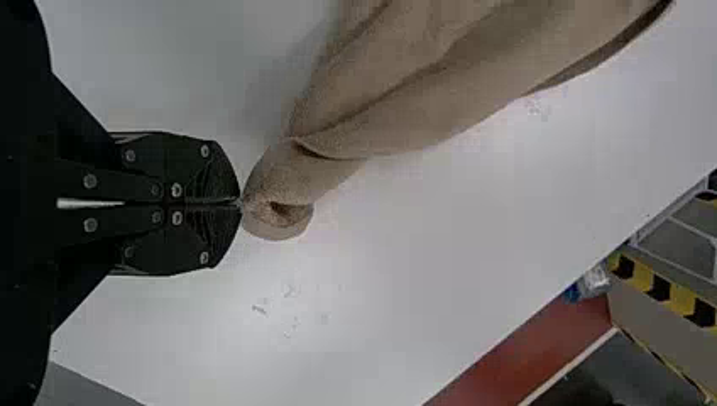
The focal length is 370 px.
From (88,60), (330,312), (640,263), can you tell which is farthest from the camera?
(640,263)

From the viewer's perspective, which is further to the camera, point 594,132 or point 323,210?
point 594,132

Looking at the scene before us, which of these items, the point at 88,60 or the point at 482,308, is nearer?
the point at 88,60

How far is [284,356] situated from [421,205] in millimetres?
221

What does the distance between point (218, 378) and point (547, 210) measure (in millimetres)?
429

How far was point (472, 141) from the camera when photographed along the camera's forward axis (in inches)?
14.96

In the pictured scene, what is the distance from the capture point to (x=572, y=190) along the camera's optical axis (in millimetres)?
469

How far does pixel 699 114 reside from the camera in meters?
0.502

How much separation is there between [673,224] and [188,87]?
8.296 ft

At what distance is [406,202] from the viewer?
1.258 ft

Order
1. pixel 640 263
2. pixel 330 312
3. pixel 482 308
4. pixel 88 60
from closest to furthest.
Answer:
1. pixel 88 60
2. pixel 330 312
3. pixel 482 308
4. pixel 640 263

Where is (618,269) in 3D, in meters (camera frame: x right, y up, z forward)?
(1.449, -0.390, 2.075)

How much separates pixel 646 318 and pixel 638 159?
218.7cm

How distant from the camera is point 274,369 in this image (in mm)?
400

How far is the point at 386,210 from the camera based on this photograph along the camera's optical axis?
1.240 ft

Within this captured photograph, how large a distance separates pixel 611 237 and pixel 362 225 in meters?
0.408

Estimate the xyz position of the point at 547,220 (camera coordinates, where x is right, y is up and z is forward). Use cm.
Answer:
(23.7, -2.5, 47.3)

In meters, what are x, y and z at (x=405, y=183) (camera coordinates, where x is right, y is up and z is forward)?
(0.042, 0.018, 0.373)

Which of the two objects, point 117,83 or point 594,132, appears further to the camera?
point 594,132

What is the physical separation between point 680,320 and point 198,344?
234.8cm

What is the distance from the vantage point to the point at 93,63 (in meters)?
0.311

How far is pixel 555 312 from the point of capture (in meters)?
2.208

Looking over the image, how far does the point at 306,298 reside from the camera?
38.4 centimetres
